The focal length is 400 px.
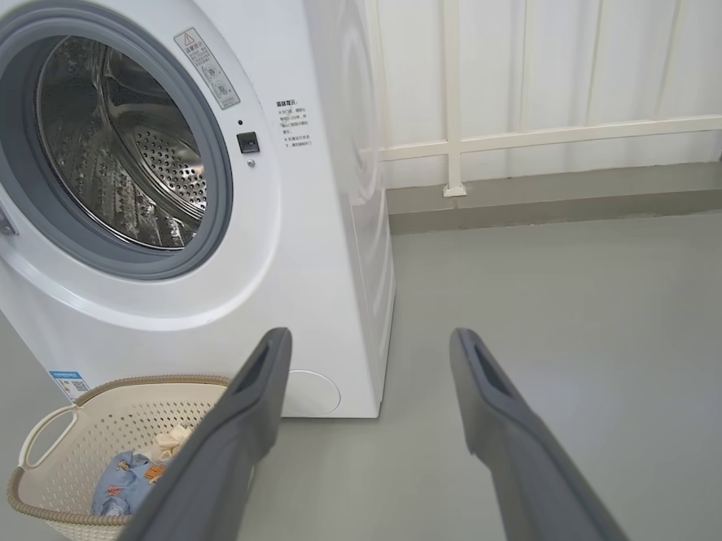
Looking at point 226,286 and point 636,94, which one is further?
point 636,94

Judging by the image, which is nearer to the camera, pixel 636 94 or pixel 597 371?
pixel 597 371

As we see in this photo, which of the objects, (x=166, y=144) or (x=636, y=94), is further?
(x=636, y=94)

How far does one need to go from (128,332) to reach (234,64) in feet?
1.365

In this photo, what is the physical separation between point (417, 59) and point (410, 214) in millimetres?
426

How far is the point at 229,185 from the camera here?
47.0 cm

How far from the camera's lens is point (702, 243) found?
0.963m

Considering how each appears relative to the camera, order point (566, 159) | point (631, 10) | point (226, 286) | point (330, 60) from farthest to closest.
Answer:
point (566, 159) → point (631, 10) → point (226, 286) → point (330, 60)

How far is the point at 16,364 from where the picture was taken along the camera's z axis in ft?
3.100

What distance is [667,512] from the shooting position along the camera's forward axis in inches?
18.35

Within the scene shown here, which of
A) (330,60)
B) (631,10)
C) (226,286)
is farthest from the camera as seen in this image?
(631,10)

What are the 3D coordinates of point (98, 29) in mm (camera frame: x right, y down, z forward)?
(-259, -238, 390)

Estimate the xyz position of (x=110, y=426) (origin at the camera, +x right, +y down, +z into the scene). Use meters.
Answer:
(-0.391, 0.244, 0.618)

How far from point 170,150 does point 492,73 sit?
87.3 centimetres

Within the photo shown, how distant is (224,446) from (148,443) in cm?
70.7

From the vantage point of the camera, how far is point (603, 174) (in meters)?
1.253

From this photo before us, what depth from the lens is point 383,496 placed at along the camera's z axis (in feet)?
1.759

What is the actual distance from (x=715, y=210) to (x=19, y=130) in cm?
150.8

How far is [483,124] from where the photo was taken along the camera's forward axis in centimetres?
120.2

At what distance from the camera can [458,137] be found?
1180 mm

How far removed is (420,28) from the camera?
3.575 feet

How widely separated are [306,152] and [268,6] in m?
0.130

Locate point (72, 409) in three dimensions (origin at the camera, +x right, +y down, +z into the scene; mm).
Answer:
(-422, 204, 578)
